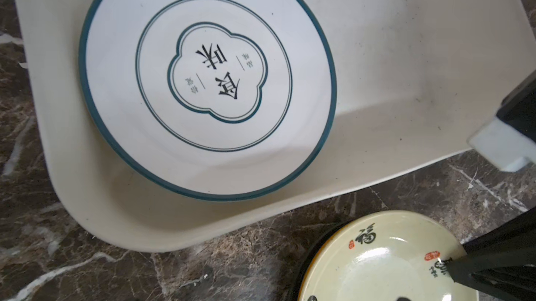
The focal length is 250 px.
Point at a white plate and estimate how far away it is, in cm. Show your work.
Location: (207, 67)
Edges: (80, 75), (334, 75)
Apparent size = 334 - 80 = 254 px
Real size ~ 17.7 cm
Distance from the camera = focal length * real size / apparent size = 250 * 17.7 / 254 = 17.4 cm
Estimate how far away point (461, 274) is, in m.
0.19
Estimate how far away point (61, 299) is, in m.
0.17
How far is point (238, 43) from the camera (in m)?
0.20
